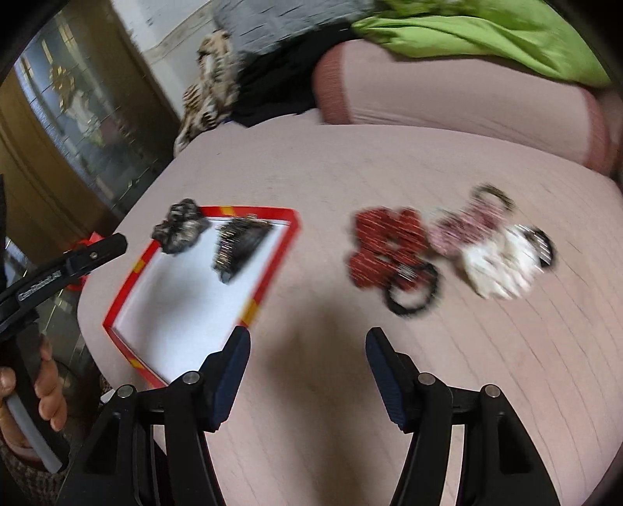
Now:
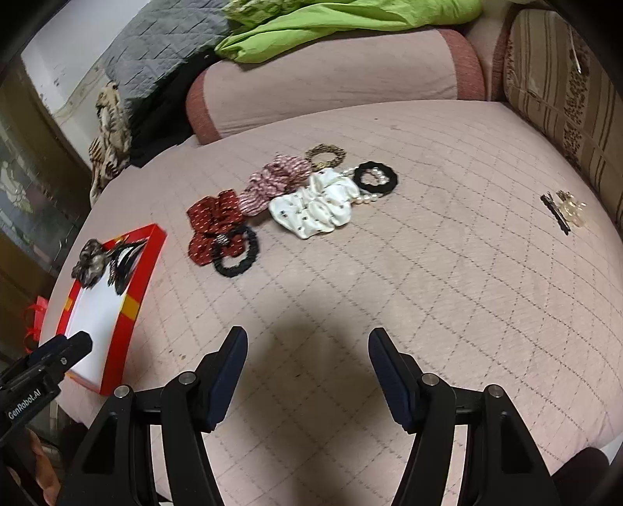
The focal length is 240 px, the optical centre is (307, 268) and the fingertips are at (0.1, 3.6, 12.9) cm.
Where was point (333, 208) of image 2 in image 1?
[519, 279]
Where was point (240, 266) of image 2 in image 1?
[414, 306]
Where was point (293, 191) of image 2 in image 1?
[483, 242]
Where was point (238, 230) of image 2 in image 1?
[423, 265]
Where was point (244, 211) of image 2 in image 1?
[436, 247]
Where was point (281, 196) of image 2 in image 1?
[476, 246]
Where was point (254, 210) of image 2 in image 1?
[445, 250]
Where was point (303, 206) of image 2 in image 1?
[492, 263]
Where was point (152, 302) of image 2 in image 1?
[282, 312]
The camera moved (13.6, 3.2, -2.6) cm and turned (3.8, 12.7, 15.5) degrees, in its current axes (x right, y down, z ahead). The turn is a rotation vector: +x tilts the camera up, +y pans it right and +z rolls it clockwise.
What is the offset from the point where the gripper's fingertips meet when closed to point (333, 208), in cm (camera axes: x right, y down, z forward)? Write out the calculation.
Match in image 1: (519, 279)
Lens distortion: too large to triangulate
Depth by eye ~ 23.1 cm
Right of the camera ~ 2.5 cm
Down from the camera ~ -6.0 cm
Offset = (right, down, depth) - fingertips = (2.5, -6.0, 23.1) - (0.1, 3.6, 12.9) = (2.4, -9.6, 10.2) cm
Between the fingers? no
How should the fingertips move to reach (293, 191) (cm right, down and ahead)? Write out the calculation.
Match in image 1: (483, 242)
Lens distortion: too large to triangulate
Depth by eye ~ 25.3 cm
Right of the camera ~ -1.6 cm
Down from the camera ~ -8.4 cm
Offset = (right, down, depth) - fingertips = (-1.6, -8.4, 25.3) - (0.1, 3.6, 12.9) = (-1.7, -12.0, 12.4) cm
Between the fingers? no
